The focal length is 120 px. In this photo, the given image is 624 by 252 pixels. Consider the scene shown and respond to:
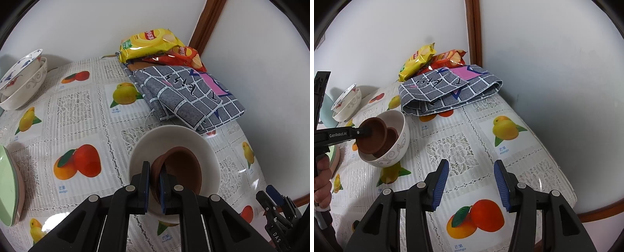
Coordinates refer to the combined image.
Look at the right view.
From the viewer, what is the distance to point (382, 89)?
417 mm

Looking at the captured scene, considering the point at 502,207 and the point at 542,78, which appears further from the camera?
the point at 542,78

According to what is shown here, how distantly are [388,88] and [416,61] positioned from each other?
192 millimetres

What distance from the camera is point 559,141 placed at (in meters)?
0.279

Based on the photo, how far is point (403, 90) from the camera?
0.263 meters

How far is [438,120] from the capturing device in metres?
0.258

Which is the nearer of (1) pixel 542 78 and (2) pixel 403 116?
(2) pixel 403 116

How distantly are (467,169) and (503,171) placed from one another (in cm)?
10.1

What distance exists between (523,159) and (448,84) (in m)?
0.261

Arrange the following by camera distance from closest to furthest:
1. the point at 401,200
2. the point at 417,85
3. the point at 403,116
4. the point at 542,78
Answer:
the point at 401,200 < the point at 403,116 < the point at 542,78 < the point at 417,85

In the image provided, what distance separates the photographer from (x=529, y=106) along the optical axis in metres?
0.370

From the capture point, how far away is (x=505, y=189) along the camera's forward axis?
0.075m

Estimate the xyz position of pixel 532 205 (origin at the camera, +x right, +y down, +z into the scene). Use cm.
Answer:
(3.6, 4.4, 5.5)

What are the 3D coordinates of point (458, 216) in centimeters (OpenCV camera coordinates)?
(-1.9, 12.1, 14.0)

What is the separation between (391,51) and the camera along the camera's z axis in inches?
14.26

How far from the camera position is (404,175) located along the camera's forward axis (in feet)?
0.597

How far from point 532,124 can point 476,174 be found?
0.308 meters
